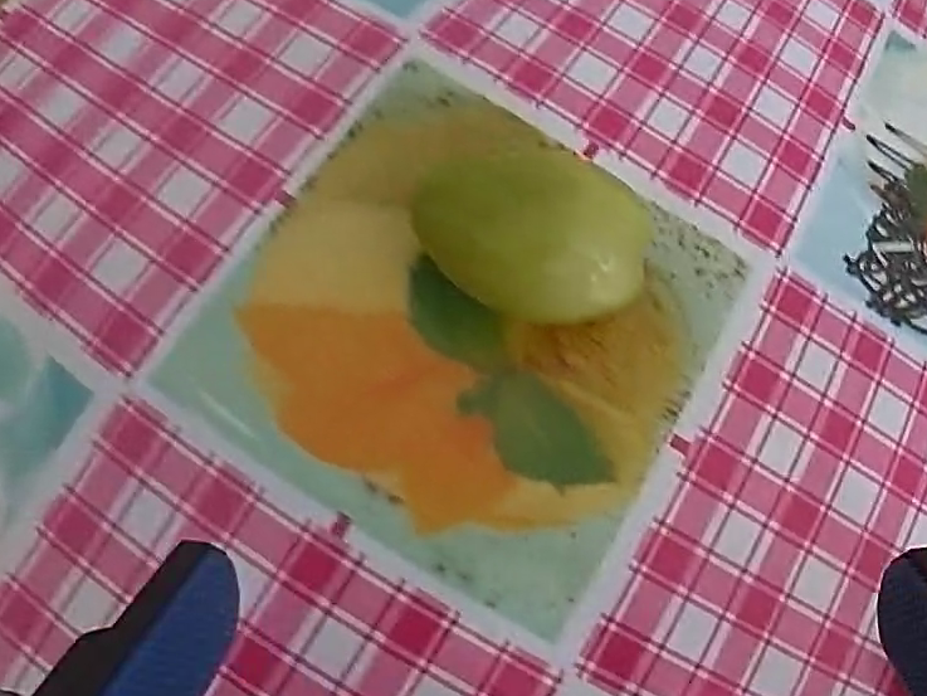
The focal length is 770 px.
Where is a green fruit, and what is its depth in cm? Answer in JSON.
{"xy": [541, 238], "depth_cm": 16.1}
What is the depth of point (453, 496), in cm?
17.1
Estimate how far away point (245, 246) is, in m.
0.180
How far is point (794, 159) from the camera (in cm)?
22.2
